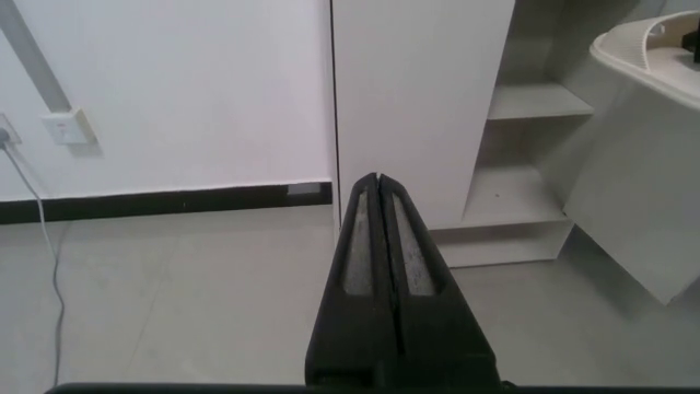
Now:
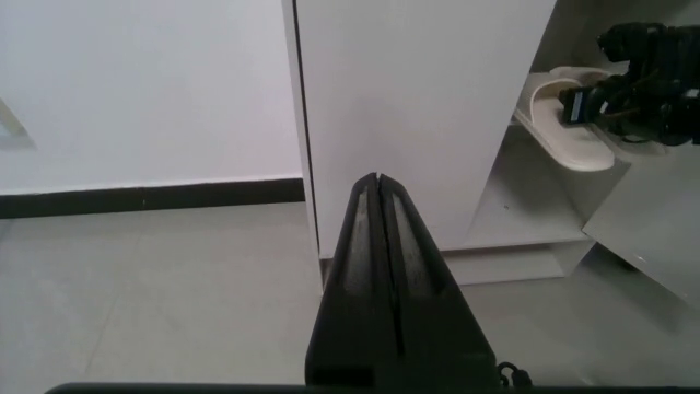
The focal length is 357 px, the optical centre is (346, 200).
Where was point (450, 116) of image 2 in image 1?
[444, 107]
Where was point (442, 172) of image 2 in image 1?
[440, 154]
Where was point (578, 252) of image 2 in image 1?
[560, 234]
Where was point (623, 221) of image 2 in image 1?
[589, 197]
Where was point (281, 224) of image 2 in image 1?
[304, 221]
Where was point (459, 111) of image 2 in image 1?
[450, 103]
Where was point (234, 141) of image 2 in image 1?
[266, 149]
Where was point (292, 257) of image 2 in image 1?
[315, 247]
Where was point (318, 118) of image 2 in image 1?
[348, 109]
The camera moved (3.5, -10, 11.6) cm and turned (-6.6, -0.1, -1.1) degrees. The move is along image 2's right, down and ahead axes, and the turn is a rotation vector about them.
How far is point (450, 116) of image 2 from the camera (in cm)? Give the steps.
In image 1: (444, 107)
Lens distortion: small
With the camera's turn undone = (444, 107) rotated by (6.6, 0.1, 1.1) degrees = (451, 63)
Shift in y = 63 - 116 = -53 px
Pixels from centre = 63 - 200 = -137 px
Depth = (focal length * move down - pixels from centre * move ahead) / shift = (357 * (-10) - (-137) * 11.6) / (-53) = (-3570 - (-1589.2)) / (-53) = -1980.8 / (-53) = 37.4 cm
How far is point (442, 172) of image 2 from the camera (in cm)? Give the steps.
In image 1: (440, 154)
Lens distortion: small
With the camera's turn undone = (440, 154) rotated by (6.6, 0.1, 1.1) degrees = (444, 113)
Shift in y = 113 - 172 = -59 px
Pixels from centre = 113 - 200 = -87 px
Depth = (focal length * move down - pixels from centre * move ahead) / shift = (357 * (-10) - (-87) * 11.6) / (-59) = (-3570 - (-1009.2)) / (-59) = -2560.8 / (-59) = 43.4 cm
